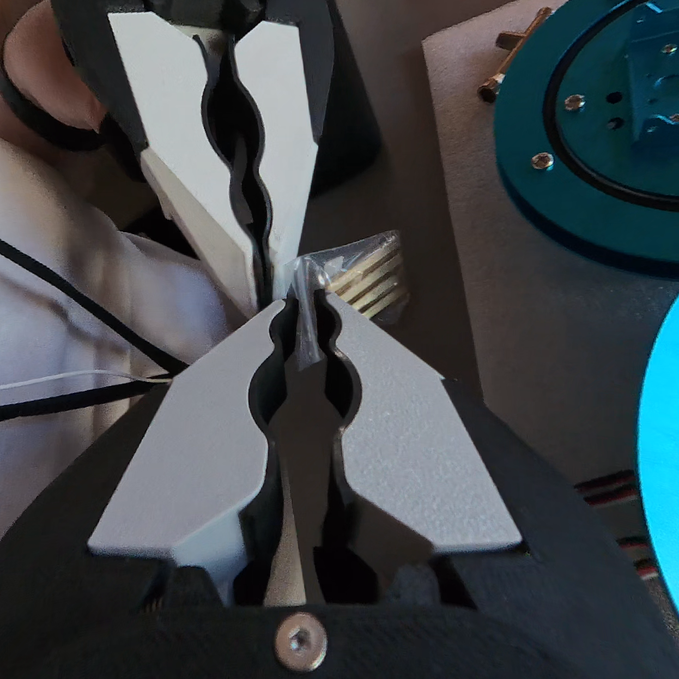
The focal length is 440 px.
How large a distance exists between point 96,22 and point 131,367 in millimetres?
140

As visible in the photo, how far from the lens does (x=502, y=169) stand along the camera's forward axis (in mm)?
163

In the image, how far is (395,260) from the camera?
0.571 feet

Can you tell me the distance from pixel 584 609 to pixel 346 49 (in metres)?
0.264

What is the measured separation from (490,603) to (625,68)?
0.168 metres

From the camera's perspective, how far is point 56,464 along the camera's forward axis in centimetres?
16.7

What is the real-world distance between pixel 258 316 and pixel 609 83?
13.8 centimetres

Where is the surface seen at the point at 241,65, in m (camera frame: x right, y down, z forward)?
(-0.033, -0.090, 0.142)

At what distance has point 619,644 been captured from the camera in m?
0.056

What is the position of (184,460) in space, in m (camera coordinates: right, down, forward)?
(-0.028, 0.021, 0.076)

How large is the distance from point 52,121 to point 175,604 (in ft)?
0.797

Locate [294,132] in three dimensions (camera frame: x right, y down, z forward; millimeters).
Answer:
(-16, -71, 149)

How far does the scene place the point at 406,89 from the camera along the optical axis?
22.7 centimetres

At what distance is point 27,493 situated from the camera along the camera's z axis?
156 mm

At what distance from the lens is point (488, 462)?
0.079 metres

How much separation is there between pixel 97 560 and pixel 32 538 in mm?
11

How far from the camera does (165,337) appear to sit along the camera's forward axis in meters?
0.221

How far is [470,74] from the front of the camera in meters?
0.212
